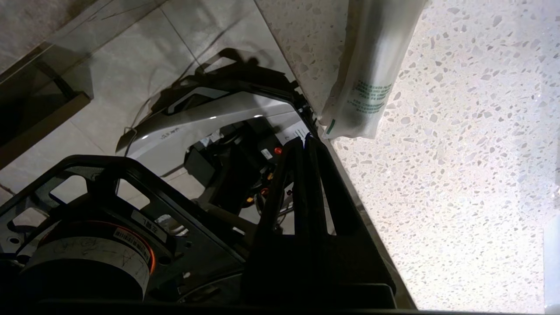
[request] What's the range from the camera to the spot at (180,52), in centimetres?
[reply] ~97.6 centimetres
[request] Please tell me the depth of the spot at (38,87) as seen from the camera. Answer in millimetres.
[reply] ~1036 millimetres
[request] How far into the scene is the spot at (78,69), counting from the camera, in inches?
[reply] ~39.5 inches
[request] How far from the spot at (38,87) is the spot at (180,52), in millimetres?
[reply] ~553 millimetres
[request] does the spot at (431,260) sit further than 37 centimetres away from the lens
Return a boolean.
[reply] false
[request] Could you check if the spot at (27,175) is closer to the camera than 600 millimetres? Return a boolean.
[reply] false
